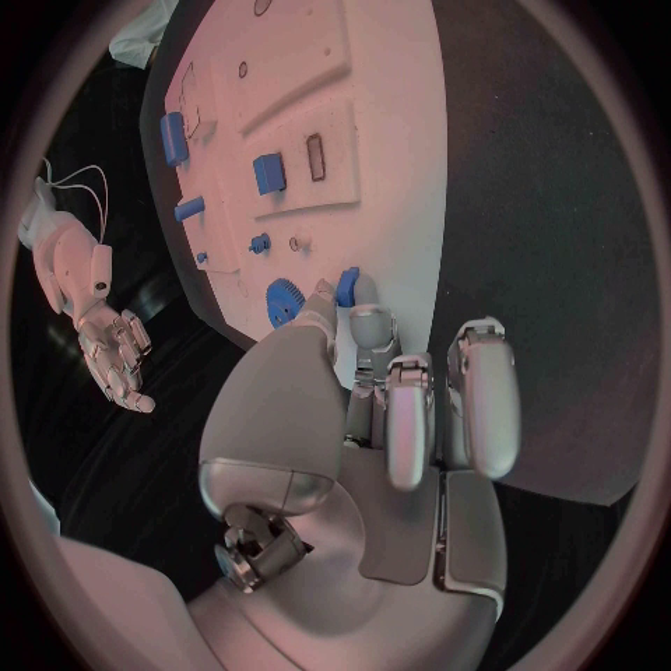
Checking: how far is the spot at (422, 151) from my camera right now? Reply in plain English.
Estimated at 7.9 cm.

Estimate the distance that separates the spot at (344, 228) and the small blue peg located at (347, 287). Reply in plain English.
Somewhere around 3.5 cm.

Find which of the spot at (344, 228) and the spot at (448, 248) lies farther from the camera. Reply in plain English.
Probably the spot at (344, 228).

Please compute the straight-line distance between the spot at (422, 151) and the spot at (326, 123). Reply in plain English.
About 6.0 cm.

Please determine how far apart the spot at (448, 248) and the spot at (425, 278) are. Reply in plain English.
Somewhere around 2.2 cm.

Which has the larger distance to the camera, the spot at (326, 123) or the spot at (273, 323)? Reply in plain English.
It would be the spot at (273, 323).

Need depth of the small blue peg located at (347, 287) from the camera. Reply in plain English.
The depth is 12.6 cm.

